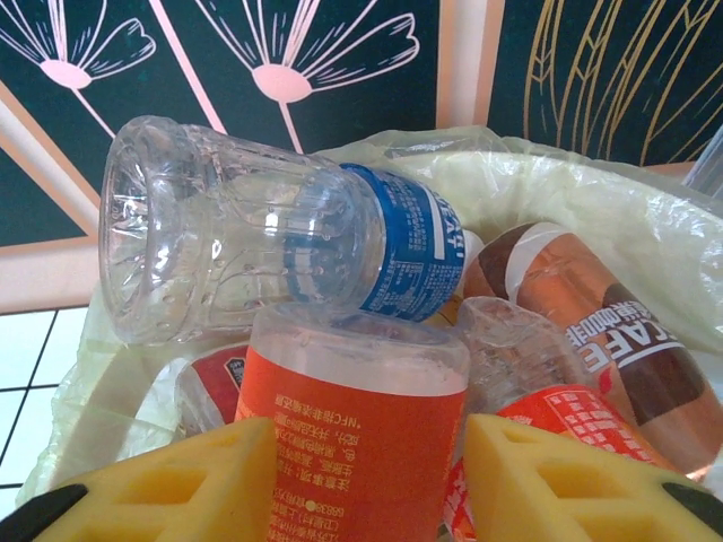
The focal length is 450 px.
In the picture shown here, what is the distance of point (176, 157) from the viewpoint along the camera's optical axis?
0.399 ft

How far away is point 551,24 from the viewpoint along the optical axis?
0.304 m

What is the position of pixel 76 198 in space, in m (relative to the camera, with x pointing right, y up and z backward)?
(-0.261, 0.071, -0.406)

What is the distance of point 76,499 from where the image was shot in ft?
0.198

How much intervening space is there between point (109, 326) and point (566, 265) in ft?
0.537

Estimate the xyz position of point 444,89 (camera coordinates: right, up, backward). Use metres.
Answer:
(0.064, 0.143, -0.340)

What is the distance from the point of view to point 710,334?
0.537 feet

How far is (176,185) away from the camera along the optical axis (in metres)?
0.122

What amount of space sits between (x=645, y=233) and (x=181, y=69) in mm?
305

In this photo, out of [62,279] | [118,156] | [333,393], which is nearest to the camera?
[333,393]

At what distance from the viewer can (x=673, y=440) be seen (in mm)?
123

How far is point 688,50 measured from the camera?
32.6cm

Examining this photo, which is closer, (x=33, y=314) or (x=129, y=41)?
(x=129, y=41)

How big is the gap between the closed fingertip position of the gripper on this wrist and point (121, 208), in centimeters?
9.6

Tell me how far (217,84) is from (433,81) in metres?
0.160

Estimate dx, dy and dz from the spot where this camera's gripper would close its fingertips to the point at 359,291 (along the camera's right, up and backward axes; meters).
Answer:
(-0.003, 0.029, -0.059)

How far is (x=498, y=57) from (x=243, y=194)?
0.270 m

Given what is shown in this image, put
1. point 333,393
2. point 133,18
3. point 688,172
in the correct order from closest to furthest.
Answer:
point 333,393 → point 133,18 → point 688,172

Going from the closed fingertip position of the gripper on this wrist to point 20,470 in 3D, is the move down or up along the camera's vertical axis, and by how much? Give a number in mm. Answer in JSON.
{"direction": "down", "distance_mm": 159}

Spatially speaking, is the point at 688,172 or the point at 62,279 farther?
the point at 62,279

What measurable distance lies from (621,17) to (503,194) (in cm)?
21.4

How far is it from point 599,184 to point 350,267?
108mm

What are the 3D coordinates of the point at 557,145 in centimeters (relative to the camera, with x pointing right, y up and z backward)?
(17.5, 11.6, -39.4)

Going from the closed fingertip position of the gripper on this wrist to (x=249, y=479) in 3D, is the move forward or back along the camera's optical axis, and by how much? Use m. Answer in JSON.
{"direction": "back", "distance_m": 0.020}

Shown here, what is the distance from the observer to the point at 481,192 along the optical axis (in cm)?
19.6

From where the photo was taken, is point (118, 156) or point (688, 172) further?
point (688, 172)

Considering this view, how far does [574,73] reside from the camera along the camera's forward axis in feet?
1.103
